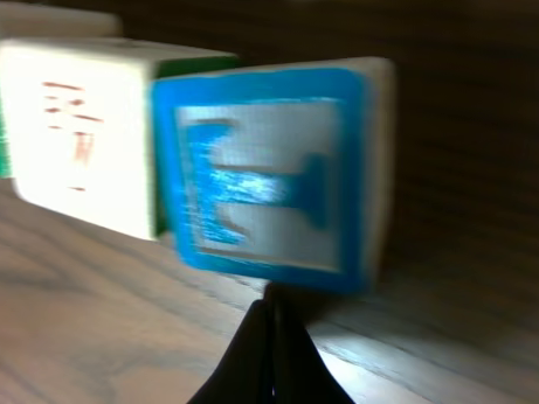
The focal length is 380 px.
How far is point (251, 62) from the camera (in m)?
0.076
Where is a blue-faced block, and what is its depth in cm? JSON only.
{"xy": [276, 139], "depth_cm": 4.6}
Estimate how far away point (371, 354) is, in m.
0.089
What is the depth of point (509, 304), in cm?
7.3
